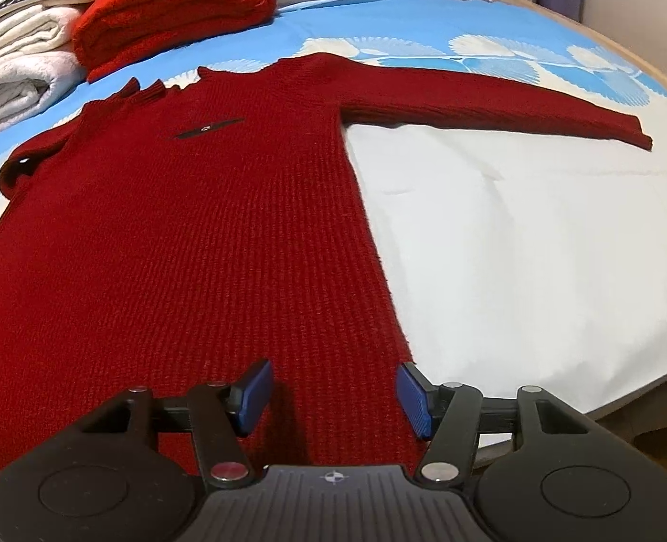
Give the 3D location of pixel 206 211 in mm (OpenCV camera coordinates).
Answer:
(-100, -47, 268)

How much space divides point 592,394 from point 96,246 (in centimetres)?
38.3

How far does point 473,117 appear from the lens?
320 millimetres

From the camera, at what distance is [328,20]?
0.715 metres

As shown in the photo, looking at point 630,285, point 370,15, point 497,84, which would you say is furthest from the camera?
point 370,15

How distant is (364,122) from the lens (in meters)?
0.343

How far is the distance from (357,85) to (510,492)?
1.343ft

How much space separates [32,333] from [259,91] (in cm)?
35.6

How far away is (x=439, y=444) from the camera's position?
66 millimetres

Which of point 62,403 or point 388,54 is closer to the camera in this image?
point 62,403

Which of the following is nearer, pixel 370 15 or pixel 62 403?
pixel 62 403

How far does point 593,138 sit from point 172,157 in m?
0.472

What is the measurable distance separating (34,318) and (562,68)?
825mm

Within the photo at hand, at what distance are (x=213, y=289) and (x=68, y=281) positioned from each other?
14.9 cm

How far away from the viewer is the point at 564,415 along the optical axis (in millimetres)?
72

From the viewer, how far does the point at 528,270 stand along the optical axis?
0.219 m

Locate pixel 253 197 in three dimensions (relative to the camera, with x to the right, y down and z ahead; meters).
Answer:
(-0.062, -0.057, 0.269)

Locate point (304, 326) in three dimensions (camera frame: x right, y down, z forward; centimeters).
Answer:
(-1.6, 3.0, 19.3)

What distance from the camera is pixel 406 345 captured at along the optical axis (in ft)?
0.594

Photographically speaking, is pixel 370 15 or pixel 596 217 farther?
pixel 370 15

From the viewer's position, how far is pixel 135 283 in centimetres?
22.8

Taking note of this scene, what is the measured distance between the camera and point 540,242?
23.2 cm

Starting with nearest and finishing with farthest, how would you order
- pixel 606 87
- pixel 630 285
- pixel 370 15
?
pixel 630 285, pixel 606 87, pixel 370 15
